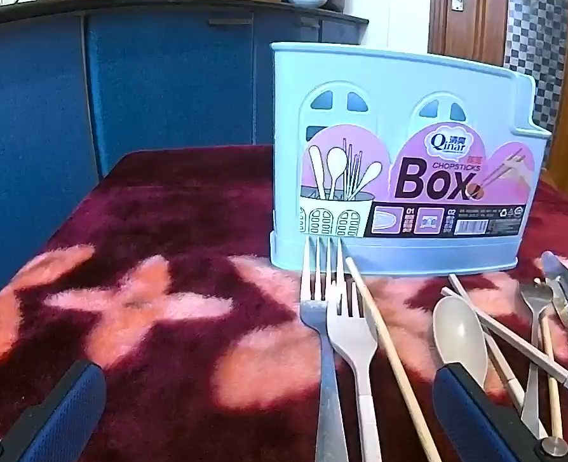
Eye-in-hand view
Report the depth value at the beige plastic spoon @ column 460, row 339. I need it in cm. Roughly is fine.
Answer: 17
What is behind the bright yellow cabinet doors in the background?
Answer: The cabinet doors are blue, and they're closed.
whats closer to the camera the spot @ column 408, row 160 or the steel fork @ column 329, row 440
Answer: steel fork
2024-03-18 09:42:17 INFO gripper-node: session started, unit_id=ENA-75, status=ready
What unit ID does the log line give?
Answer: The unit ID in the log line is ENA-75.
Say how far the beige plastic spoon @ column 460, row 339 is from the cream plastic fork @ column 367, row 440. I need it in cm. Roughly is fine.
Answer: 8
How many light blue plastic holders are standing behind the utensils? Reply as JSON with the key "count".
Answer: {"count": 1}
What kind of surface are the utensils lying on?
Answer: A dark red fuzzy blanket with a floral pattern
